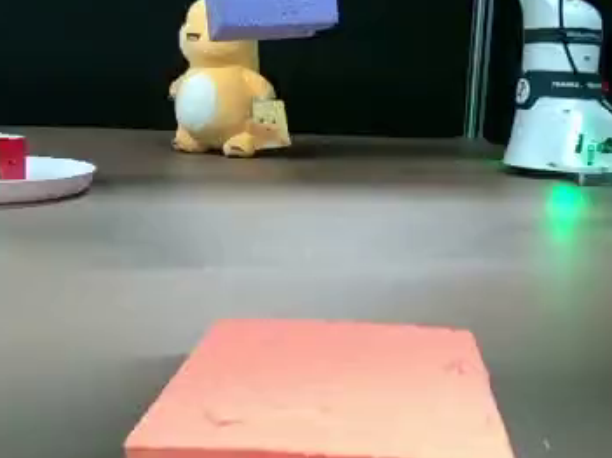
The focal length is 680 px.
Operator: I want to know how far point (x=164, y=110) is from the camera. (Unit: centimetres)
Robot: About 151.5 centimetres from the camera.
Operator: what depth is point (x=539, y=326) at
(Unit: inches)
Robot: 13.3 inches from the camera.
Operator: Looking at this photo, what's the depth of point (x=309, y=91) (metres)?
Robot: About 1.560 metres.
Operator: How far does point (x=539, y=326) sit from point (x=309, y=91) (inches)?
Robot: Roughly 50.4 inches.
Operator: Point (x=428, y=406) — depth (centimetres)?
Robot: The depth is 11.3 centimetres.
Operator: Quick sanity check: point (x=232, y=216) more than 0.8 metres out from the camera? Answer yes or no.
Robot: no
